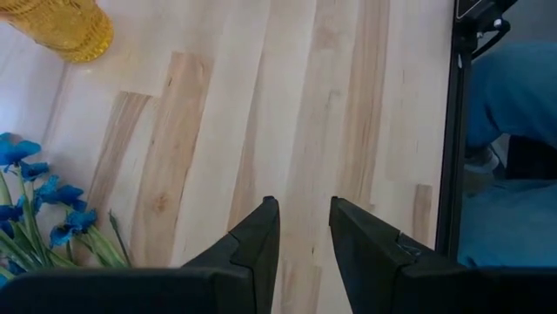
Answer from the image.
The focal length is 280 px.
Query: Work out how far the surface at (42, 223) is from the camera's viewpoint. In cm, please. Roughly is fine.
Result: about 25 centimetres
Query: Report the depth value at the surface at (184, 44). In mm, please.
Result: about 279 millimetres
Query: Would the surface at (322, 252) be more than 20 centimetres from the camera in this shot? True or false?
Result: true
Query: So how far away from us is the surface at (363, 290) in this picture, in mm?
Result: about 75 millimetres
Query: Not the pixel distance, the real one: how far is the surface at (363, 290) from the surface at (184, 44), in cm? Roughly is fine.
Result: about 28 centimetres
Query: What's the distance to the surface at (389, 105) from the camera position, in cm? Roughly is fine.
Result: about 27 centimetres
